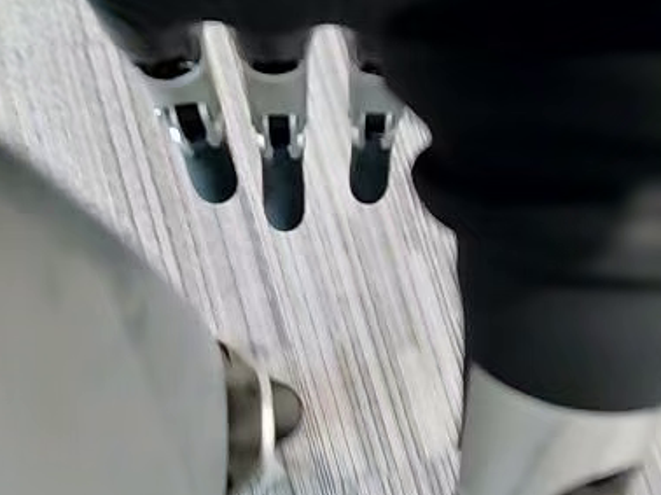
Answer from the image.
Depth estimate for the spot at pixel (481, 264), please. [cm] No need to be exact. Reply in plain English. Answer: The range from the camera to the spot at pixel (481, 264) is 6 centimeters.
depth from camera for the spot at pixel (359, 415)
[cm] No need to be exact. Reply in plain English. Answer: In camera coordinates, the spot at pixel (359, 415) has a depth of 48 centimeters.
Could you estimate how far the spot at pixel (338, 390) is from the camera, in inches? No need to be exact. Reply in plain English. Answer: From the viewpoint of this photo, the spot at pixel (338, 390) is 19 inches away.
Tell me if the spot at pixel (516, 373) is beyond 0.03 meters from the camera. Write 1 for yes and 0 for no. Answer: 1
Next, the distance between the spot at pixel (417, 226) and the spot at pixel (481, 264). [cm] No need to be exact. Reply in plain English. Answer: Between the spot at pixel (417, 226) and the spot at pixel (481, 264), the distance is 50 centimeters.
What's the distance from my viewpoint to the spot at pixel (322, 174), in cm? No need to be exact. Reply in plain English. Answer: The spot at pixel (322, 174) sits 54 centimeters from the camera.
